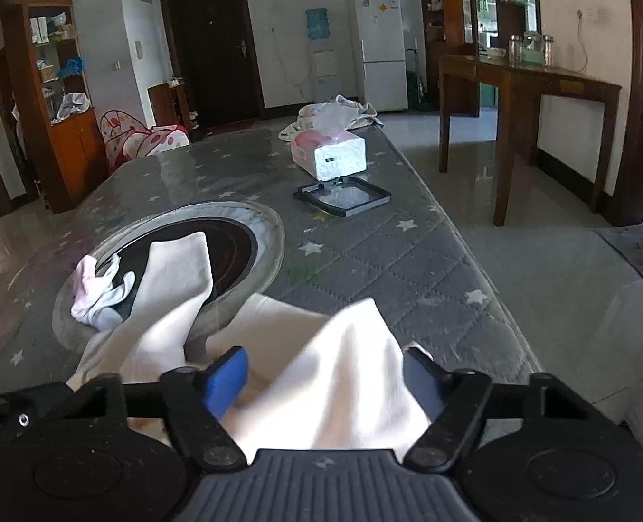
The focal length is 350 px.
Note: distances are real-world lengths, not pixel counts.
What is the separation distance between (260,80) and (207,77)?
2.204 ft

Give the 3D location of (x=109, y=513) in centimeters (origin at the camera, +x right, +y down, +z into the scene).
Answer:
(-3.2, 3.8, 3.6)

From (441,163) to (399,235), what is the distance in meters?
1.990

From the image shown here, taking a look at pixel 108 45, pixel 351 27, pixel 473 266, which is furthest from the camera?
pixel 351 27

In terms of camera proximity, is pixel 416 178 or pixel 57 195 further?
pixel 57 195

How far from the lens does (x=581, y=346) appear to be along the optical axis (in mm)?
948

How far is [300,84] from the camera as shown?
12.606 ft

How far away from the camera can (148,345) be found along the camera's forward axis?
0.191 m

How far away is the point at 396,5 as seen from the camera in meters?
2.930

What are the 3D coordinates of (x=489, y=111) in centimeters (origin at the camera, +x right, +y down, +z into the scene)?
(193.4, -174.1, 348.4)

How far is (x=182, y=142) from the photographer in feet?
8.548

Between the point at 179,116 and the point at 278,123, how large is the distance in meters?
1.151

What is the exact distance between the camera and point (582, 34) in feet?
4.058

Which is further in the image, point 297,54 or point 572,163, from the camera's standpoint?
point 297,54

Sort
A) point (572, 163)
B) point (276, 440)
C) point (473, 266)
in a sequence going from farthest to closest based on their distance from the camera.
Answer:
point (572, 163)
point (473, 266)
point (276, 440)

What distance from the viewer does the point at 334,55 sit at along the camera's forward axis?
3.591m

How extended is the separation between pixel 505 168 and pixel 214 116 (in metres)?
3.686

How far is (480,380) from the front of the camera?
8.1 cm

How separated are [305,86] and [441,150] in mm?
2442

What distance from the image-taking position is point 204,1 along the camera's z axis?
318.8 centimetres

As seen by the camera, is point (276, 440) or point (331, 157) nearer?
point (276, 440)

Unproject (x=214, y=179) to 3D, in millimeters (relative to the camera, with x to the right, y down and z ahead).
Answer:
(-194, -150, 611)

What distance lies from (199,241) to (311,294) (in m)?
0.182
